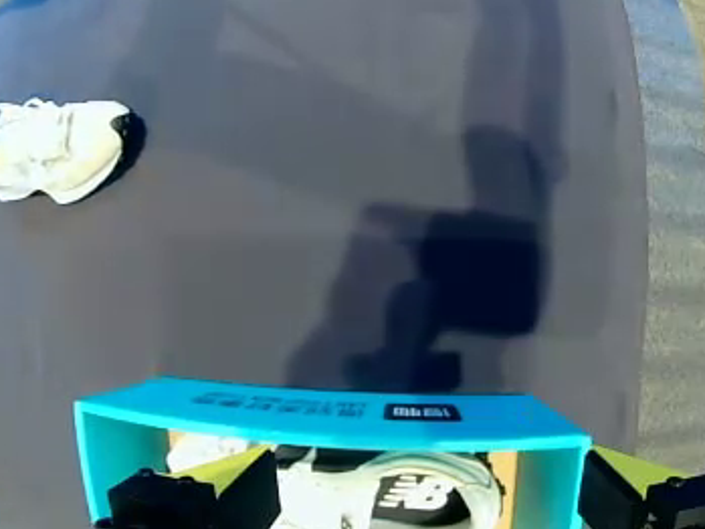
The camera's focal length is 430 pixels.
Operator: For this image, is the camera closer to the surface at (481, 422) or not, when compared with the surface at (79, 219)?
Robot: Yes.
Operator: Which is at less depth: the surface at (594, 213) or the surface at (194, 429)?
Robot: The surface at (194, 429).
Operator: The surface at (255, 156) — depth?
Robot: 16.4in.
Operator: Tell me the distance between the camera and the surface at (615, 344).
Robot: 14.0in.
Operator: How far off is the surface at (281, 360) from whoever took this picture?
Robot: 15.4in.
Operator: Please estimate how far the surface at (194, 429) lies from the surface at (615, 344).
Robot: 14.8in.
